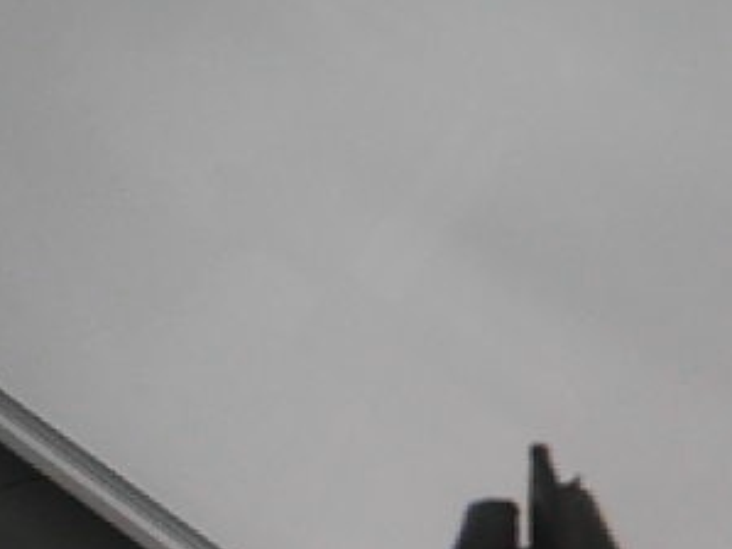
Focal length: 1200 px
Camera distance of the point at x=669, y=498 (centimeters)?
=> ~35.4 cm
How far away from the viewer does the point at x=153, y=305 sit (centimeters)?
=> ~42.4 cm
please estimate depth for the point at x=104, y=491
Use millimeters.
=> ~450 mm
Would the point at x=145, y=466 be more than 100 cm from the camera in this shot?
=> No
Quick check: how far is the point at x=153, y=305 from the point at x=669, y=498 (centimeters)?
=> ~18.5 cm
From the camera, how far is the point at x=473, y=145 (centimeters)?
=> ~35.8 cm
